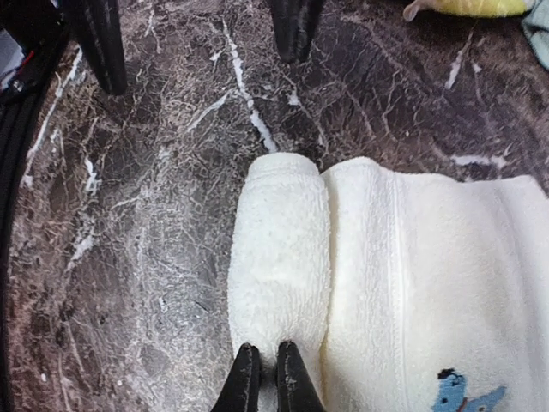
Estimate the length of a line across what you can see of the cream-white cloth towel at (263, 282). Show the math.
Physical span ≈ 3.6 cm
Edges: (228, 282), (328, 282)
Apparent span = 328 - 228 = 100 px
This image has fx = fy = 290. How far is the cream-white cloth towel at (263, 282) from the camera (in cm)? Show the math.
Depth = focal length · physical span / apparent span = 290 · 3.6 / 100 = 10.4 cm
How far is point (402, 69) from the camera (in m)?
0.16
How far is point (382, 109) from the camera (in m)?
0.15
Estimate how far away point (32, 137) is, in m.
0.19
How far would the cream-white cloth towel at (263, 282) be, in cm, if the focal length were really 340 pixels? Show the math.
Depth = focal length · physical span / apparent span = 340 · 3.6 / 100 = 12.2 cm
